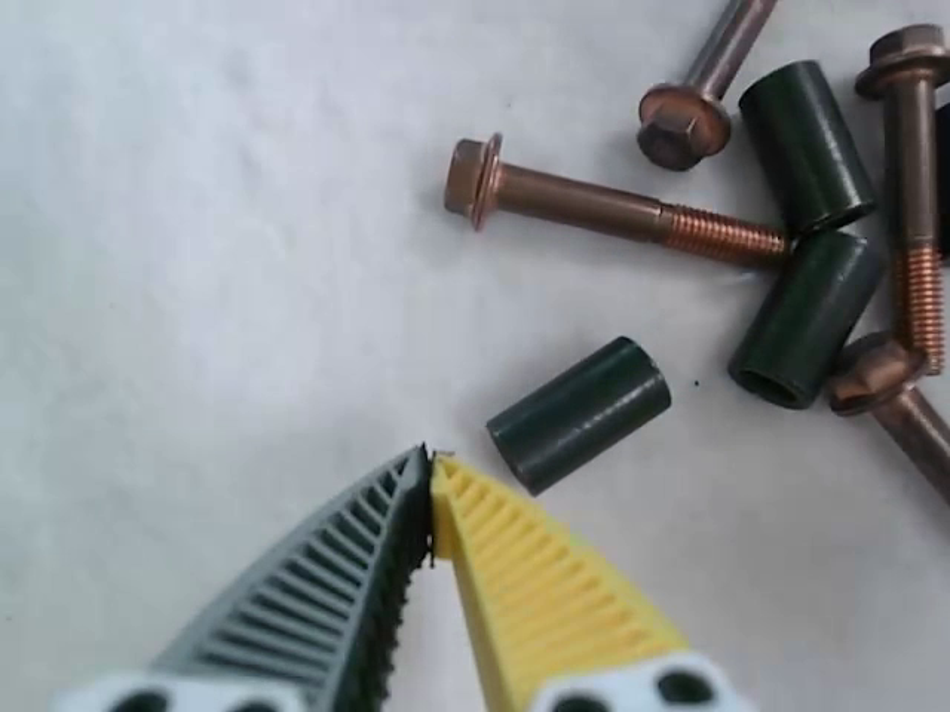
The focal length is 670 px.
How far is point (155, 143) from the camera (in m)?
0.159
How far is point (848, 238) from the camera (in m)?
0.140
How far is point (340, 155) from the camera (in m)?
0.159
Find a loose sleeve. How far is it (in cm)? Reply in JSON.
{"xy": [578, 413], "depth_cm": 13.5}
